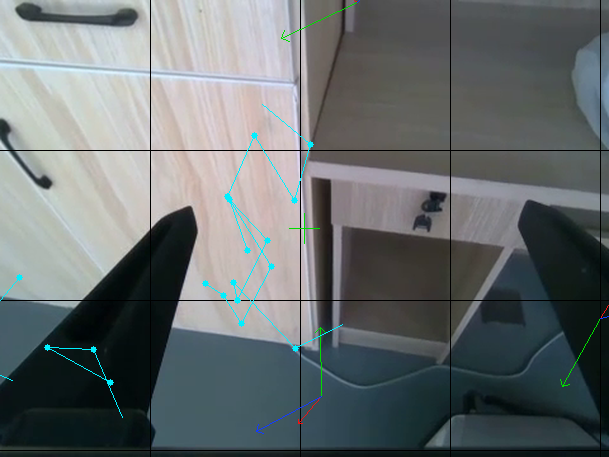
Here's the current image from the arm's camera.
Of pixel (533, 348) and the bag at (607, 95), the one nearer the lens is the bag at (607, 95).
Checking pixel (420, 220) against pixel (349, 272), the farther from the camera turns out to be pixel (349, 272).
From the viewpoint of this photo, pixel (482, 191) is 52 centimeters away.
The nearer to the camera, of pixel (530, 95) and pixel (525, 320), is pixel (530, 95).
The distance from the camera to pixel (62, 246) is 88 centimeters.
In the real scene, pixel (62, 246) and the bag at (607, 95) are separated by 97 centimeters, point to point.
